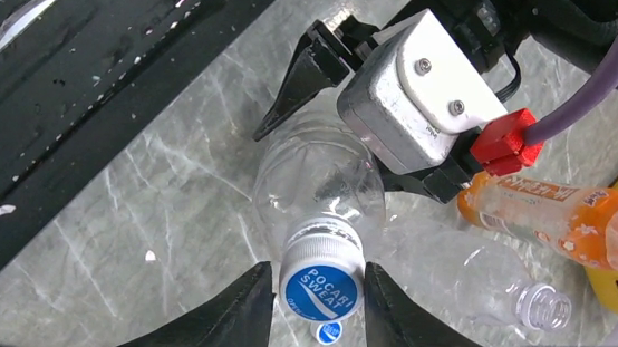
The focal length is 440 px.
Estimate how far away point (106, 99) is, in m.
0.332
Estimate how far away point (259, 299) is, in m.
0.123
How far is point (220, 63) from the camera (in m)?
0.353
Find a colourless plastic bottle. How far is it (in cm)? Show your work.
Position in the image: (473, 275)
Endpoints: (463, 313), (489, 240)
Apparent span = sqrt((489 - 463)**2 + (313 - 240)**2) = 77 px
True span ~ 5.9 cm
Depth = focal length * true span / apparent span = 440 * 5.9 / 77 = 33.7 cm
